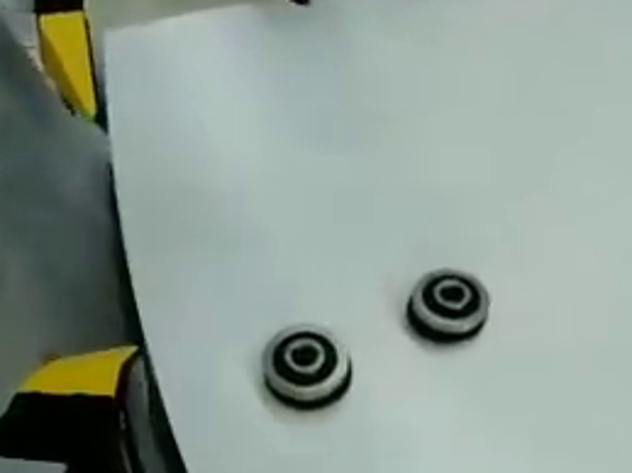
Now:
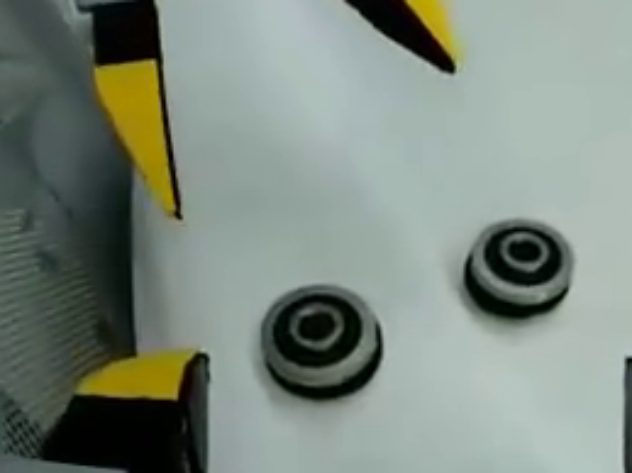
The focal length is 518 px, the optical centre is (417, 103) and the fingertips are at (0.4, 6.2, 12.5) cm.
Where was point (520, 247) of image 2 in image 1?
[449, 290]
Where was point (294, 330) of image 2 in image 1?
[288, 357]
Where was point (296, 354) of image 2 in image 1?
[290, 376]
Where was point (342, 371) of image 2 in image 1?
[324, 389]
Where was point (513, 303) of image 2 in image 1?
[445, 332]
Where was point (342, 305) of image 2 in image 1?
[322, 340]
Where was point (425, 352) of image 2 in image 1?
[381, 371]
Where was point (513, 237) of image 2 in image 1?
[443, 283]
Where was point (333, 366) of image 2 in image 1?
[318, 385]
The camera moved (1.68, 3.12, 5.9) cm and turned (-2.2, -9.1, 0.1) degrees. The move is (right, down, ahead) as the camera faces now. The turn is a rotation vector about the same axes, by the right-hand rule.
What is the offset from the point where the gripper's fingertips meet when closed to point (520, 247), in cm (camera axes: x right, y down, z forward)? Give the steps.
Match in image 1: (449, 290)
Lens distortion: too large to triangulate
Estimated depth ≈ 19.9 cm
Right of the camera ≈ 4.1 cm
Down from the camera ≈ 5.8 cm
Offset = (right, down, depth) − fingertips = (4.1, 5.8, 19.9) − (0.4, 6.2, 12.5) = (3.7, -0.4, 7.4) cm
Between the fingers? no
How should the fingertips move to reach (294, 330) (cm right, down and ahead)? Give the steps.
Match in image 1: (288, 357)
Lens distortion: too large to triangulate
Estimated depth ≈ 16.4 cm
Right of the camera ≈ -4.3 cm
Down from the camera ≈ 7.9 cm
Offset = (right, down, depth) − fingertips = (-4.3, 7.9, 16.4) − (0.4, 6.2, 12.5) = (-4.7, 1.7, 3.9) cm
Between the fingers? no
